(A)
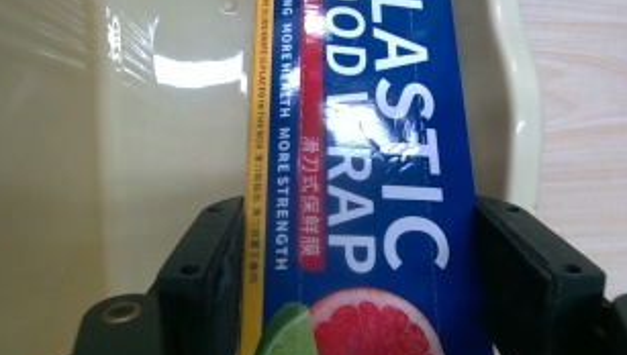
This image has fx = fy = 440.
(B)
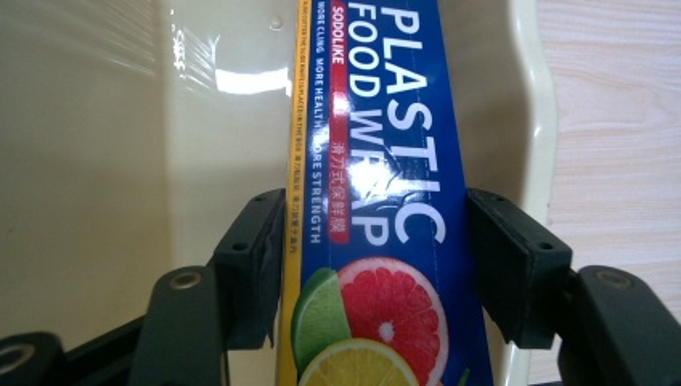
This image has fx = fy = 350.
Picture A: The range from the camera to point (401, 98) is one hundred six millimetres.
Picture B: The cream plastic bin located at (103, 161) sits one hundred fifty-one millimetres from the camera.
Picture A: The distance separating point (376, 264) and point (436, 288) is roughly thirteen millimetres.
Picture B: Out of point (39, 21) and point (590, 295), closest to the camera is point (590, 295).
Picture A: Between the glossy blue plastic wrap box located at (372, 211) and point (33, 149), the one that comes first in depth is the glossy blue plastic wrap box located at (372, 211).
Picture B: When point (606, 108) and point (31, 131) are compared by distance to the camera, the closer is point (31, 131).
